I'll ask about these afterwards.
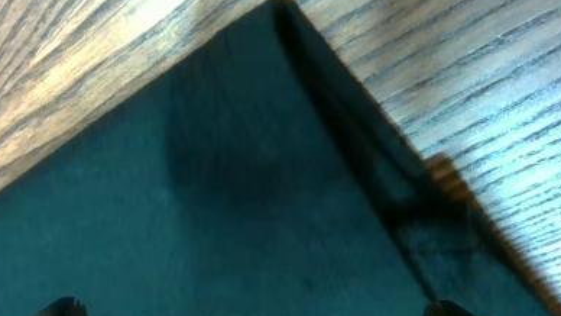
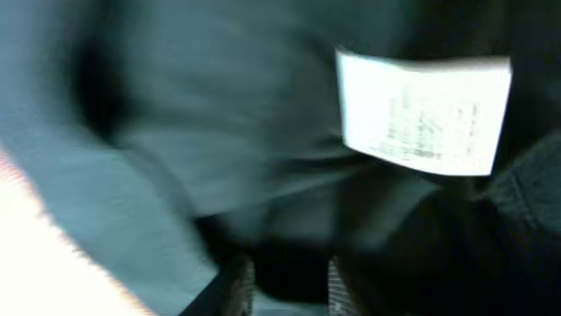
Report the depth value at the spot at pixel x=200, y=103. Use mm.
~139 mm
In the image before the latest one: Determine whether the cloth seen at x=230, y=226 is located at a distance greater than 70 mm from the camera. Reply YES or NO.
YES
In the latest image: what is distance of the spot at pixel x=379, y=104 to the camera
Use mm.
~113 mm
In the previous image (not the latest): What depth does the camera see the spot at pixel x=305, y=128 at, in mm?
~124 mm
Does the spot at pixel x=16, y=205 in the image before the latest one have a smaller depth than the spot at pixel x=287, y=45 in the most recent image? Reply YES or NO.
NO
